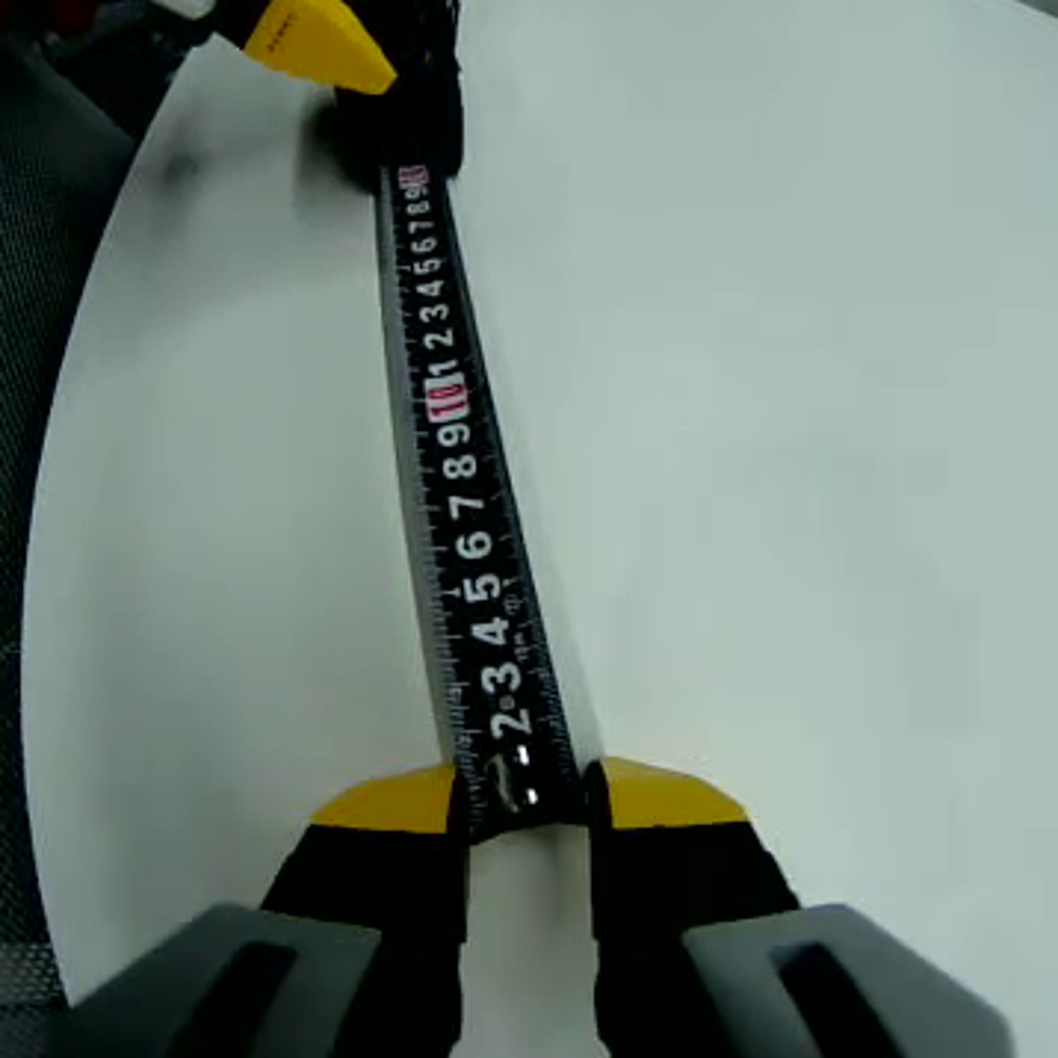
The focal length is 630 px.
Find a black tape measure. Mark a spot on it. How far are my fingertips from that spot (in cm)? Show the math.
Where the fingertips would meet: at (554, 755), depth ≈ 12.5 cm
Black tape measure: at (486, 642), depth ≈ 12.7 cm
Forward = object depth - fingertip depth = 12.7 - 12.5 = 0.2 cm
Right of the fingertips ≈ -1.4 cm
Down from the fingertips ≈ -2.6 cm
Distance = √(forward² + right² + down²) = √(0.2² + (-1.4)² + (-2.6)²) = 3.0 cm
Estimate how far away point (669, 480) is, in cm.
15.8
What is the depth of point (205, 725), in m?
0.130
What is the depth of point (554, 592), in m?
0.145
